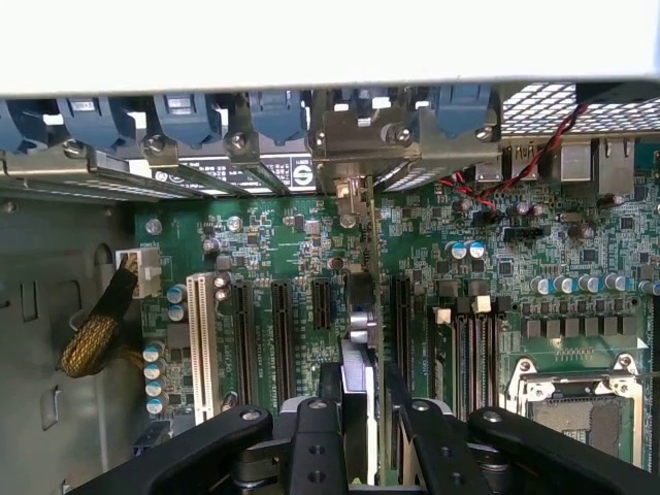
Q1. What's the z-distance of point (x=418, y=288) from the camera?
A1. About 21.3cm.

Q2. Tell me how far into the scene point (x=198, y=404) sits, measured from the camera.
A2. About 20.3cm.

Q3. If I'm looking through this camera, how far away is point (x=103, y=287)?
A3. About 19.2cm.

Q4. how far apart point (x=103, y=287) and point (x=623, y=220)
A4. About 26.7cm.

Q5. Which is the more faraway one, point (x=21, y=107) or point (x=635, y=273)?
A5. Point (x=635, y=273).

